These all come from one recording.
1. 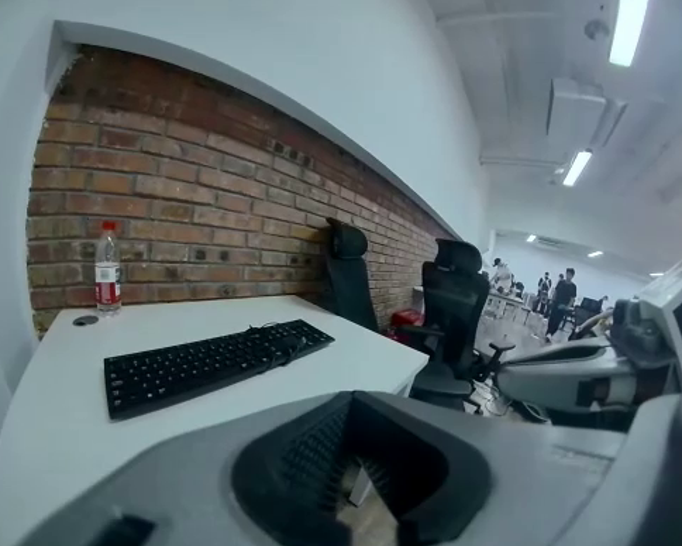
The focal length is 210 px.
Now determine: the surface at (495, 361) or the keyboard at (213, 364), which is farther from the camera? the surface at (495, 361)
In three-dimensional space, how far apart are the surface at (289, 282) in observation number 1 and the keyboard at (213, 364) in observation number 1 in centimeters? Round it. approx. 59 centimeters
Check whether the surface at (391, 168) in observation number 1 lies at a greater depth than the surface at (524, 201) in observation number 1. nope
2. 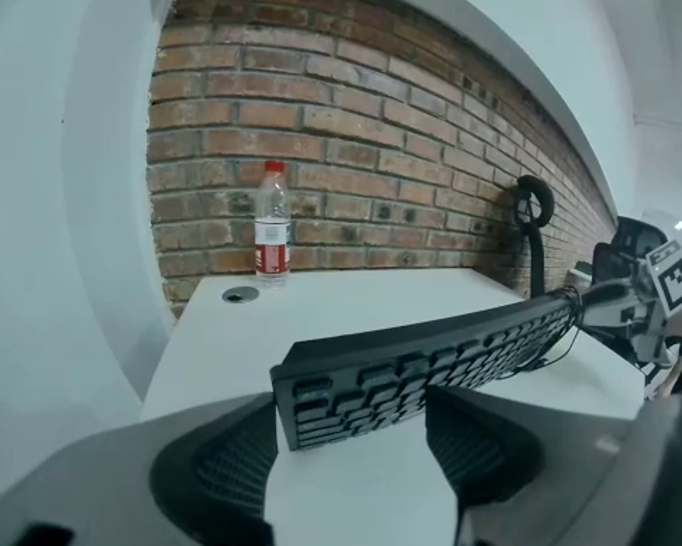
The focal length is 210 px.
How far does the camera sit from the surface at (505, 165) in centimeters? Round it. approx. 59 centimeters
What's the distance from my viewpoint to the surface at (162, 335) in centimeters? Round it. approx. 38 centimeters
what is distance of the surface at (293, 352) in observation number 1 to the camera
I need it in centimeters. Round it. approx. 40 centimeters
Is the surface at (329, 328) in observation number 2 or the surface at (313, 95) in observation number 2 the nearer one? the surface at (329, 328) in observation number 2
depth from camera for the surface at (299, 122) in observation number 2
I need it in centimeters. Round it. approx. 37 centimeters
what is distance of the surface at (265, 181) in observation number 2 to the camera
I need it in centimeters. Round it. approx. 34 centimeters
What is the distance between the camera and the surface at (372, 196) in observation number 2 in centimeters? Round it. approx. 48 centimeters
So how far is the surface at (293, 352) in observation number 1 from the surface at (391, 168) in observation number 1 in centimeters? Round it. approx. 99 centimeters
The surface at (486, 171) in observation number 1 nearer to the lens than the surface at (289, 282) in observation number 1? nope
